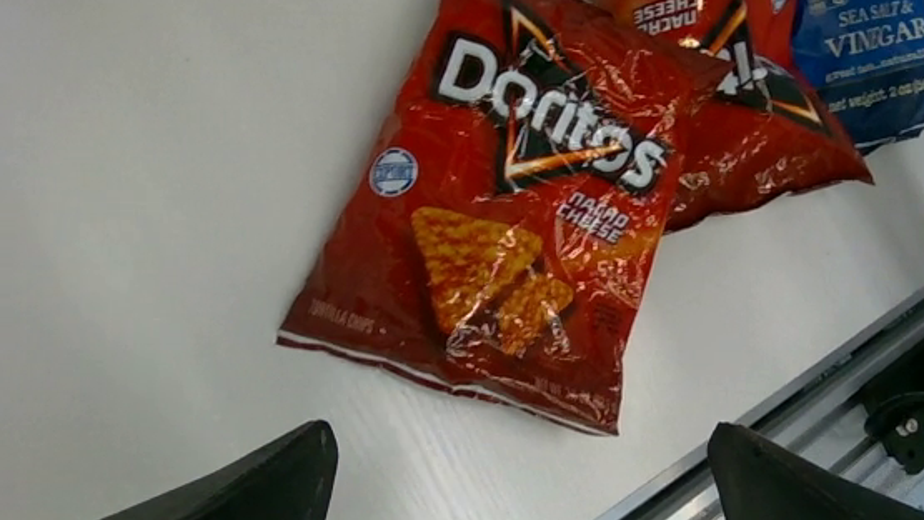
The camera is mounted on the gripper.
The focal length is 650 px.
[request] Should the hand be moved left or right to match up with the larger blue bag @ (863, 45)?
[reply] right
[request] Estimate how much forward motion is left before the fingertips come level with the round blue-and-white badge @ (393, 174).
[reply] approximately 18.4 cm
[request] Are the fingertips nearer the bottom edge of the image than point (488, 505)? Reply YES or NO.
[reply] NO
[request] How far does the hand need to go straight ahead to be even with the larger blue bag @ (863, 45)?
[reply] approximately 36.8 cm
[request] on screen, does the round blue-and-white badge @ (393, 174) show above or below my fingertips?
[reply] above
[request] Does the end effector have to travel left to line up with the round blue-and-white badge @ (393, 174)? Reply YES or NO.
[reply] YES
